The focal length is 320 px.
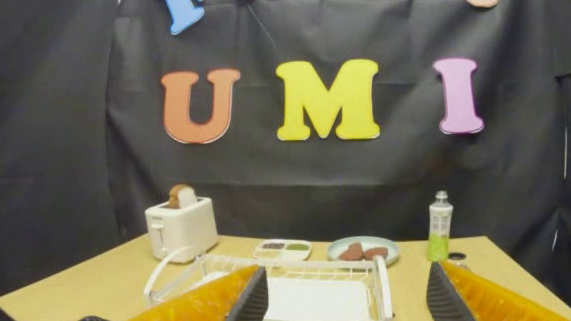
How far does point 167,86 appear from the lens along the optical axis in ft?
3.804

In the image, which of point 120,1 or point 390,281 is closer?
point 390,281

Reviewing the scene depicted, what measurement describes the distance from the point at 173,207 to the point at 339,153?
1.865 ft

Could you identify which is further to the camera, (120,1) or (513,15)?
(120,1)

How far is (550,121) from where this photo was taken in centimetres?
87.0

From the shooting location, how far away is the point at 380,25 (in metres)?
1.019

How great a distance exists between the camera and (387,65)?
1027 millimetres

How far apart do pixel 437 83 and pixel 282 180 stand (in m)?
0.661

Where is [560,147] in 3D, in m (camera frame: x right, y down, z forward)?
(0.993, -0.041, 0.862)

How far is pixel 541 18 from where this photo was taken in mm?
828

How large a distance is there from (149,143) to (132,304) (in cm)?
79.0

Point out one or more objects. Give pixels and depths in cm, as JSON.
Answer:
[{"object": "dish rack", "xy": [343, 300], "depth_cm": 56.5}]

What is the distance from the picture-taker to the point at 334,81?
3.490 feet

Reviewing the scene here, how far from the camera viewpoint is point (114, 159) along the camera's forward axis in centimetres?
120.6

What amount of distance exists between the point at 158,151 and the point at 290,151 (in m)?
0.518

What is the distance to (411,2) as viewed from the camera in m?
0.990

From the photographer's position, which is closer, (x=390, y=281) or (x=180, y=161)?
(x=390, y=281)

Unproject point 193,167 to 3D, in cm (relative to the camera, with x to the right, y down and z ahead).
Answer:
(-34.2, 3.2, 115.9)
